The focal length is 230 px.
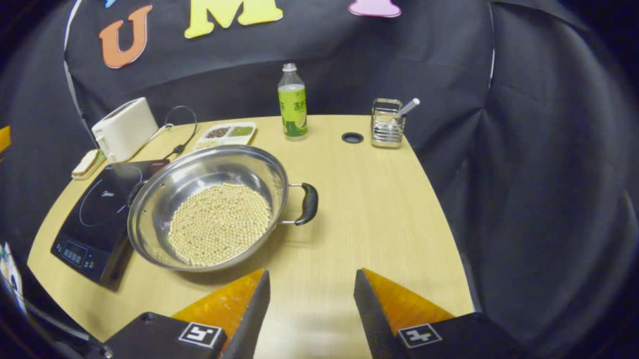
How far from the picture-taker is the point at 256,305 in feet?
0.32

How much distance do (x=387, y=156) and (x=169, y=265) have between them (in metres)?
0.49

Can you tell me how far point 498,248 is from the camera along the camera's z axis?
2.093 feet

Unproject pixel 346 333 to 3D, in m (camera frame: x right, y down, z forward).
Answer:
(0.036, 0.212, 0.214)

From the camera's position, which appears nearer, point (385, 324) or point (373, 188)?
point (385, 324)

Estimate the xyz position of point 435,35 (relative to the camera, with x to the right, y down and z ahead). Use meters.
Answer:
(0.402, -0.567, 0.548)

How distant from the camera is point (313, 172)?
1.539 ft

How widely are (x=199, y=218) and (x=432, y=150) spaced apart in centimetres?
90.2

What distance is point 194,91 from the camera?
0.70 m

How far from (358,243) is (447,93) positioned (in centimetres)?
73.9

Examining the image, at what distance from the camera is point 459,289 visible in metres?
0.24

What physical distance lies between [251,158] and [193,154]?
12.4 centimetres

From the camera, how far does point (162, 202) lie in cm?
34.2

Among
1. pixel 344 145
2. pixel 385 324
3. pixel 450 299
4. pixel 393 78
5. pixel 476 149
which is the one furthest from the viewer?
pixel 476 149

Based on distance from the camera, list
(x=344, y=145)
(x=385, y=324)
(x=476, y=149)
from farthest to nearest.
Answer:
1. (x=476, y=149)
2. (x=344, y=145)
3. (x=385, y=324)

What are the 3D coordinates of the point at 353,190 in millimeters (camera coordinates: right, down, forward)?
(64, 23, 422)

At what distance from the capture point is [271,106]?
77.0 centimetres

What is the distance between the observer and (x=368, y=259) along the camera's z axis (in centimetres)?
30.3

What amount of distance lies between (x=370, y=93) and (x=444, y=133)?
36.8cm

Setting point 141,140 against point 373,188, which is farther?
point 141,140

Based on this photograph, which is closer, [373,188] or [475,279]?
[373,188]

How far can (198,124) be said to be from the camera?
68.9cm

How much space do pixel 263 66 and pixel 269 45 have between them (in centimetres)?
8.9
